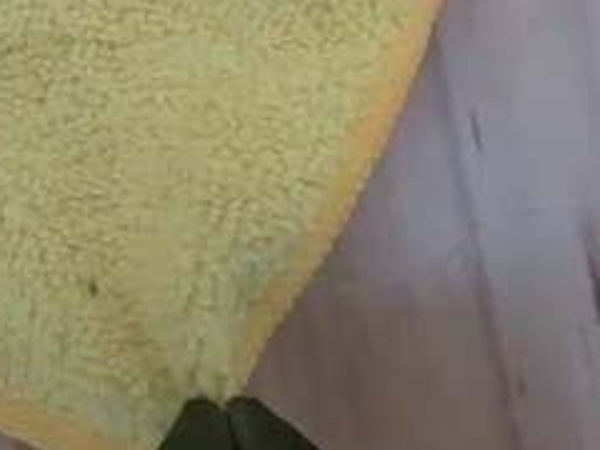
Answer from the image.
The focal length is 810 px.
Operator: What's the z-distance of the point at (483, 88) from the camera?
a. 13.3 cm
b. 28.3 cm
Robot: a
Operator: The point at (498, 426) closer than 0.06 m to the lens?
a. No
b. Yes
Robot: a
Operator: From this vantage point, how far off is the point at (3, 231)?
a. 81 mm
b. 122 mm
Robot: b
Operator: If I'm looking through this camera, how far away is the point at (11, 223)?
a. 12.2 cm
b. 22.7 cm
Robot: a
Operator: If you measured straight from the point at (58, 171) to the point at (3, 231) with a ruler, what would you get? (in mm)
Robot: 13 mm
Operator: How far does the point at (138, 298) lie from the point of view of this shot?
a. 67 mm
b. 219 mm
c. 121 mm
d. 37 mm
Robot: c
